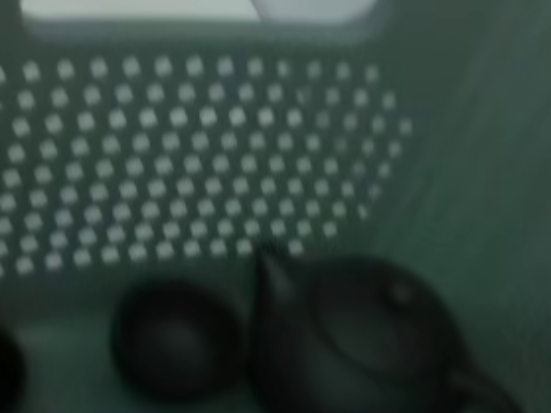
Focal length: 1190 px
Find the distance between the point at (192,342) and the camera. Tell me briefly.
Answer:
Maybe 0.417 metres.
Can you tell if the point at (255,135) is more than 0.17 metres away from the camera? (Y/N)
Answer:
Y
How far off is the point at (194,38) from whoever took this picture? Tell me briefly.
Answer:
The camera is 0.358 metres from the point at (194,38).
how about the round lid located at (172,336), is it farther than 0.3 metres from the camera
(Y/N)
Answer:
Y
